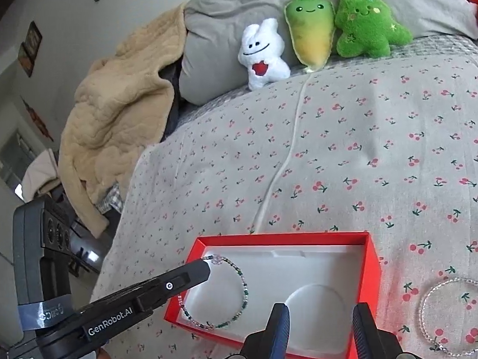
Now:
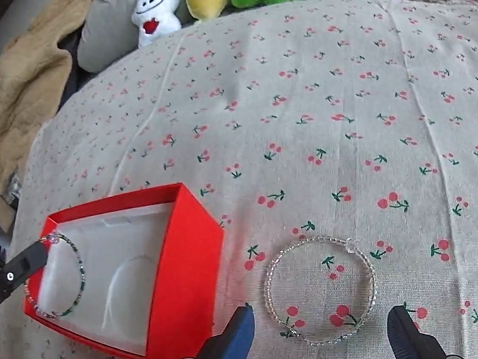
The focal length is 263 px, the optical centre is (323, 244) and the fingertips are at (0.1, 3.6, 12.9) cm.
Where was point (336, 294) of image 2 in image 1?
[470, 320]
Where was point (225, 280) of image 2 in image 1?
[384, 308]
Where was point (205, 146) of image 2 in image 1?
[359, 198]
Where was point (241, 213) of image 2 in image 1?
[396, 257]
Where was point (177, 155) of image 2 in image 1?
[331, 202]
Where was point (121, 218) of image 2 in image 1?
[295, 251]
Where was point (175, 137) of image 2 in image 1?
[325, 185]
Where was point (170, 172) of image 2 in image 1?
[325, 215]
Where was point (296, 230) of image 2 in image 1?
[441, 273]
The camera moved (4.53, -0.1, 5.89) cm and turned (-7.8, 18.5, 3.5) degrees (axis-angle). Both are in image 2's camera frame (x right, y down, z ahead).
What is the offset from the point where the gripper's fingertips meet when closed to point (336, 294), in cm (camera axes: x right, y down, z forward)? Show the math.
Same point in image 1: (470, 320)
Lens distortion: too large to triangulate
Estimated depth ≈ 14.1 cm
Right of the camera = (x - centre x) · depth / focal length = (336 - 323) · 14.1 / 263 = 0.7 cm
Down from the camera = (y - centre y) · depth / focal length = (294 - 244) · 14.1 / 263 = 2.7 cm
From the fingertips = (right, down, depth) - fingertips = (0.7, 2.7, 14.1) - (0.1, 3.6, 12.9) = (0.6, -0.9, 1.2) cm
Between the fingers? maybe
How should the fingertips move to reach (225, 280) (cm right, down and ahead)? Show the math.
Same point in image 1: (384, 308)
Lens distortion: too large to triangulate
Estimated depth ≈ 15.4 cm
Right of the camera ≈ -6.1 cm
Down from the camera ≈ 2.2 cm
From the fingertips = (right, down, depth) - fingertips = (-6.1, 2.2, 15.4) - (0.1, 3.6, 12.9) = (-6.2, -1.4, 2.5) cm
Between the fingers? no
